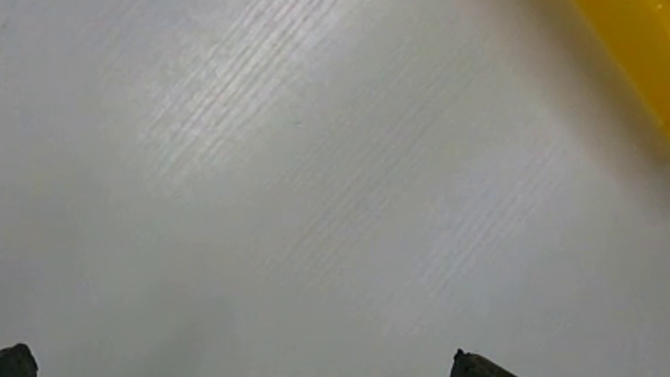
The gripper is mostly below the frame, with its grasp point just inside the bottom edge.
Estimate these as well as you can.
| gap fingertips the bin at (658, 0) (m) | 0.307 |
